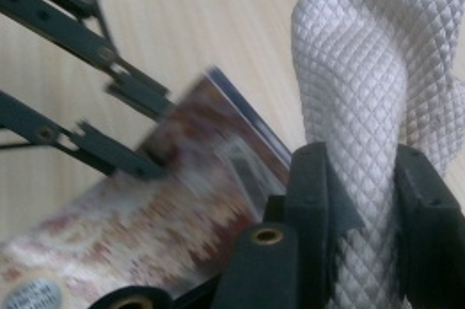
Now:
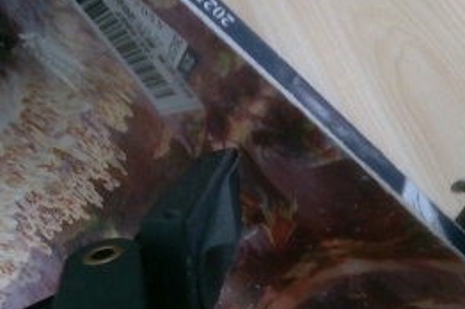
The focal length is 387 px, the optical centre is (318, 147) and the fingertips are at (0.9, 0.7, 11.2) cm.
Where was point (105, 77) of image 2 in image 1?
[226, 197]
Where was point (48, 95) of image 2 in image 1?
[174, 196]
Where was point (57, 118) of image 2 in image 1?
[176, 210]
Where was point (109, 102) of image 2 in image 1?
[220, 208]
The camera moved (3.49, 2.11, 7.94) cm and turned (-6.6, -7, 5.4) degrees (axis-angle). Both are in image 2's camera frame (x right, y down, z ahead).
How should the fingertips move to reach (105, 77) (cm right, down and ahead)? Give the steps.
In image 1: (226, 197)
Lens distortion: small
Corrected for the turn = (226, 197) rotated by (6.6, 7, -5.4) degrees = (278, 158)
Shift in x = 278 − 105 = 173 px
Pixels from centre = 278 − 318 = -40 px
Depth = (focal length × move right − pixels from centre × move ahead) / shift = (387 × 3.49 − (-40) × 7.94) / 173 = (1350.63 − (-317.6)) / 173 = 1668.23 / 173 = 9.6 cm
Right of the camera = (x − centre x) × depth / focal length = (105 − 318) × 9.6 / 387 = -5.3 cm
Down from the camera = (y − centre y) × depth / focal length = (77 − 147) × 9.6 / 387 = -1.7 cm
From the fingertips = (right, down, depth) − fingertips = (-5.3, -1.7, 9.6) − (0.9, 0.7, 11.2) = (-6.2, -2.4, -1.6) cm
Would the fingertips close on that exact spot? no
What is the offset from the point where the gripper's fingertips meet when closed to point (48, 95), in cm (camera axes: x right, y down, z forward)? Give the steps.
In image 1: (174, 196)
Lens distortion: small
Corrected for the turn = (174, 196) rotated by (6.6, 7, -5.4) degrees = (230, 161)
Shift in x = 230 − 48 = 182 px
Pixels from centre = 230 − 318 = -88 px
Depth = (focal length × move right − pixels from centre × move ahead) / shift = (387 × 3.49 − (-88) × 7.94) / 182 = (1350.63 − (-698.72)) / 182 = 2049.35 / 182 = 11.3 cm
Right of the camera = (x − centre x) × depth / focal length = (48 − 318) × 11.3 / 387 = -7.9 cm
Down from the camera = (y − centre y) × depth / focal length = (95 − 147) × 11.3 / 387 = -1.5 cm
From the fingertips = (right, down, depth) − fingertips = (-7.9, -1.5, 11.3) − (0.9, 0.7, 11.2) = (-8.8, -2.2, 0.1) cm
Would the fingertips close on that exact spot? no
